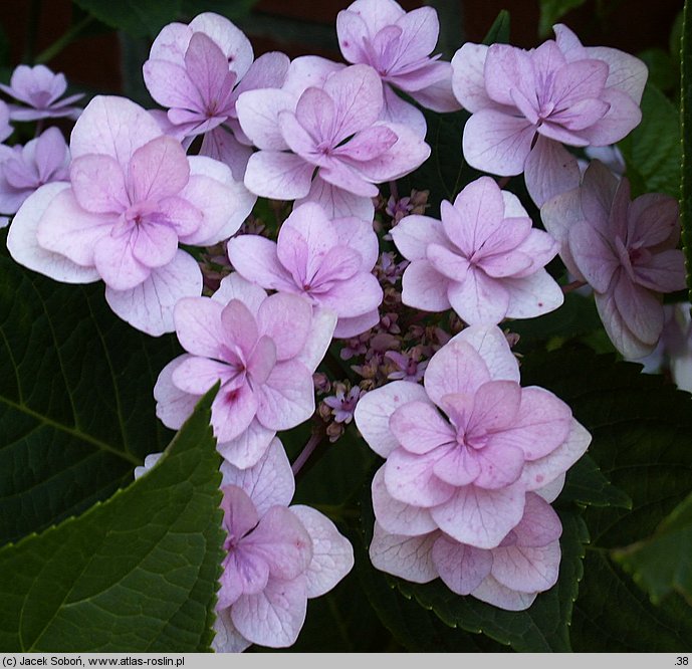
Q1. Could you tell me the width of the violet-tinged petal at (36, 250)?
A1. 1.9 cm

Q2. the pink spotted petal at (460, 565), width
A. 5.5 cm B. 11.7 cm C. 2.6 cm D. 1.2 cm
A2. D.

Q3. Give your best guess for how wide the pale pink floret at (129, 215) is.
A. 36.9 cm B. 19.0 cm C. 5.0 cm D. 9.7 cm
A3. C.

